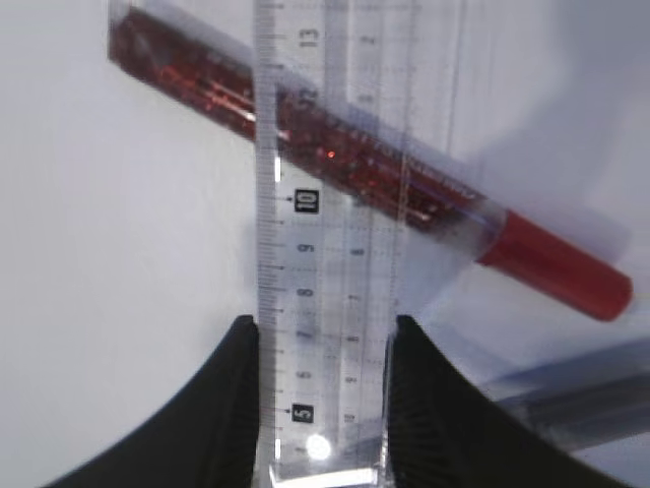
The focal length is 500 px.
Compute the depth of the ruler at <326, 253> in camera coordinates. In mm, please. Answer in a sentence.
The ruler at <326, 253> is at a depth of 118 mm.
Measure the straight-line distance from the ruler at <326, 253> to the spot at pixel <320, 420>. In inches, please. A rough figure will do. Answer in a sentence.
The Euclidean distance from the ruler at <326, 253> to the spot at pixel <320, 420> measures 2 in.
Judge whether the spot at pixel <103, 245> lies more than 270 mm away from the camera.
nope
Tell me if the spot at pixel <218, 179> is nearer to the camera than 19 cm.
yep
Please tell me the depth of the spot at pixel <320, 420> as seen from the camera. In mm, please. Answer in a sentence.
From the lens, the spot at pixel <320, 420> is about 130 mm away.
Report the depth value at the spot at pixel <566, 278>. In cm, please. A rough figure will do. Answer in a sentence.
The distance between the lens and the spot at pixel <566, 278> is 11 cm.
